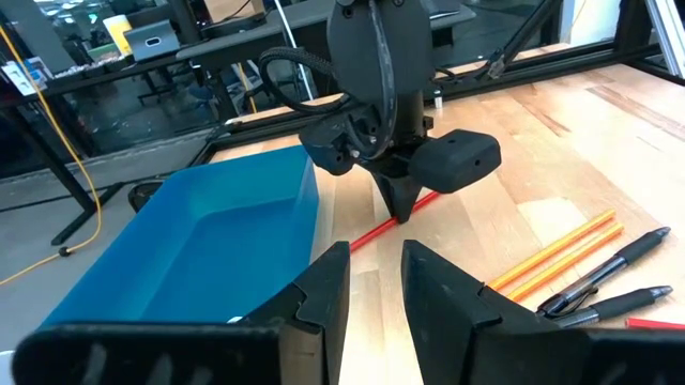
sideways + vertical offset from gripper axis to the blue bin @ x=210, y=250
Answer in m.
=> Left: 0.165 m / down: 0.138 m
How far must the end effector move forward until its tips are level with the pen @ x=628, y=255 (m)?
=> 0.127 m
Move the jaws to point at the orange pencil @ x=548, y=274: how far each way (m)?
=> Right: 0.144 m / down: 0.091 m
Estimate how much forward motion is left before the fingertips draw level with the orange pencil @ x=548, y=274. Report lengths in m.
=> 0.131 m
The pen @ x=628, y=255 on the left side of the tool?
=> No
